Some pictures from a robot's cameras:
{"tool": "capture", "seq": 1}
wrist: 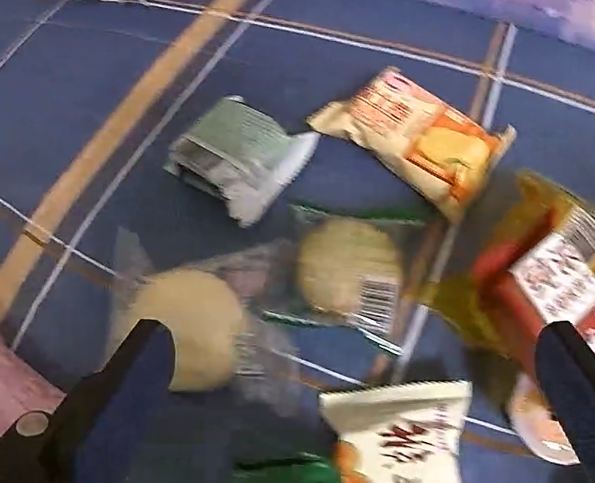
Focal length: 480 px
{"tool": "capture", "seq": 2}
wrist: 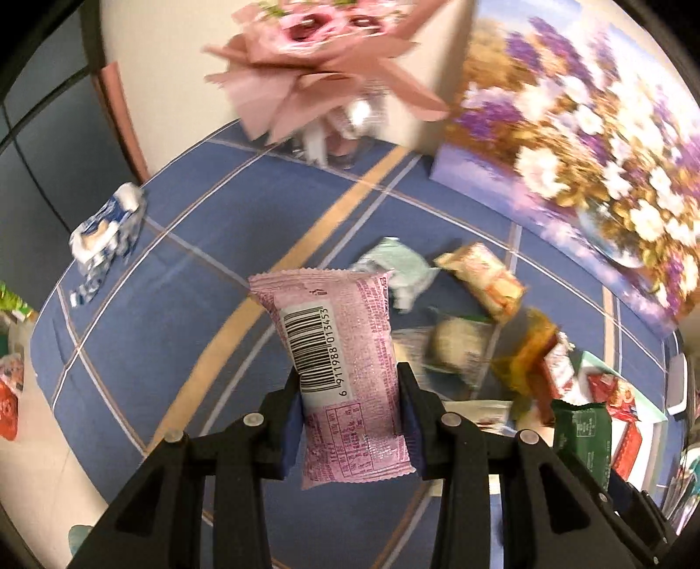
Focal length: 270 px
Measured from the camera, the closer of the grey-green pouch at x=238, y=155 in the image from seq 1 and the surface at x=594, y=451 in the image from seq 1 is the surface at x=594, y=451 in the image from seq 1.
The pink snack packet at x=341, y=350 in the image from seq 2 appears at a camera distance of 96 millimetres.
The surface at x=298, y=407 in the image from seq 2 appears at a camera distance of 92 millimetres.
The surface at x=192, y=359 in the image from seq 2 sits 231 millimetres from the camera.
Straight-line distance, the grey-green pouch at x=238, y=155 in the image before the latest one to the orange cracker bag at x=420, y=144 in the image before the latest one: 96 millimetres.
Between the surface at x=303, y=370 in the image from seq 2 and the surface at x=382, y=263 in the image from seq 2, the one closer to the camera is the surface at x=303, y=370 in the image from seq 2.
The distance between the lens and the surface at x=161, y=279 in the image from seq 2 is 275 millimetres.
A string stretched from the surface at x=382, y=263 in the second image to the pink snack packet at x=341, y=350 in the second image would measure 178 millimetres.
